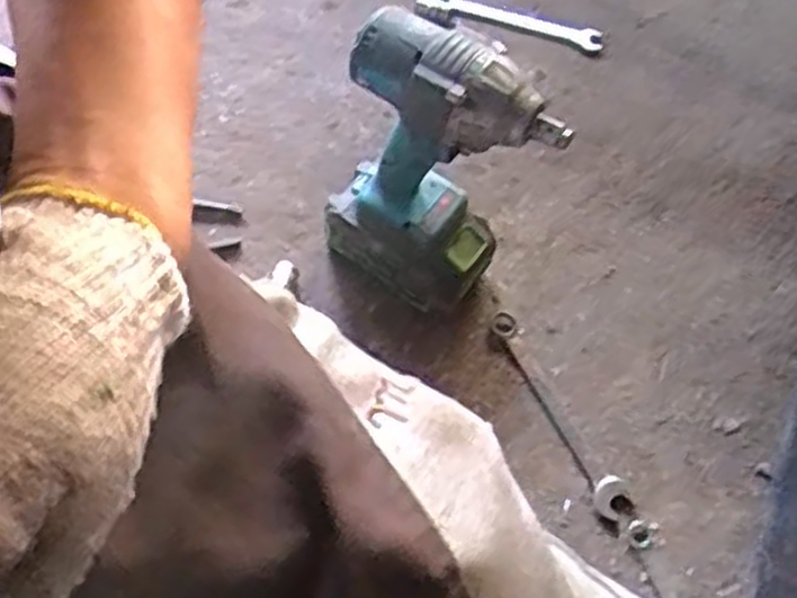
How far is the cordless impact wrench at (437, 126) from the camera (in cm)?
64.7
